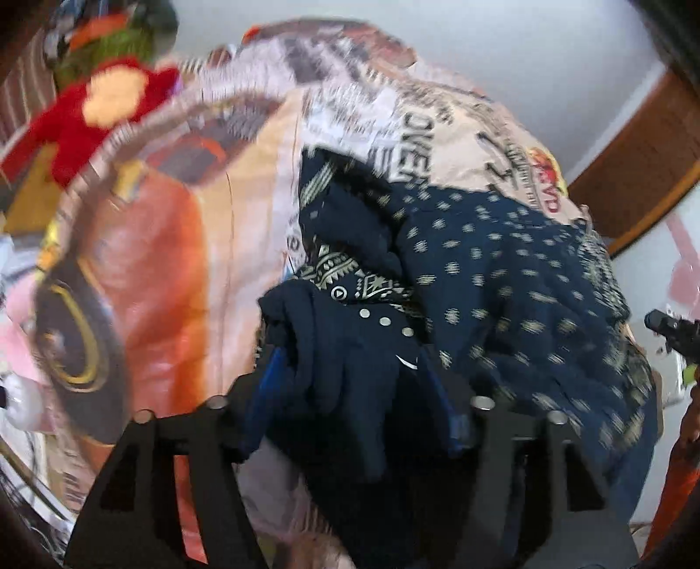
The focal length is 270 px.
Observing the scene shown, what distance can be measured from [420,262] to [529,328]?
99 mm

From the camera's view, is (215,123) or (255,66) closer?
(215,123)

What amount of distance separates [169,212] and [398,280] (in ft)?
0.62

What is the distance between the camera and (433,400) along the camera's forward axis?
0.08m

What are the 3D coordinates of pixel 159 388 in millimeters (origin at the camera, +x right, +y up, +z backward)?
(-126, -70, -134)

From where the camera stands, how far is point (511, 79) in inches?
40.40

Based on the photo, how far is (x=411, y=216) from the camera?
22.9 cm

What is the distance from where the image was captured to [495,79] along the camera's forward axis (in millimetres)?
1057

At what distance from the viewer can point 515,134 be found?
0.44 metres

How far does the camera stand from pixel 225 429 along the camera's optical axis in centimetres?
6.3

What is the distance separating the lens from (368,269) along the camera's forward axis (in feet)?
0.72

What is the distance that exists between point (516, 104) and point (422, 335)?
6.018ft

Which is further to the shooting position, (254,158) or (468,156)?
(468,156)

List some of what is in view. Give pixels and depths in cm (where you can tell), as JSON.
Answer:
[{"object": "navy garment", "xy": [502, 279], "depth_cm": 18.6}, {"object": "red plush toy", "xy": [96, 114]}]

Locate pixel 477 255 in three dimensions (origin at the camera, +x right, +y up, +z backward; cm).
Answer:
(10.8, 2.3, -21.0)

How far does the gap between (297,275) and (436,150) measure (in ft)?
0.78

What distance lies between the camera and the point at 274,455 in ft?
0.52

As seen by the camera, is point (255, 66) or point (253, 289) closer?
point (253, 289)
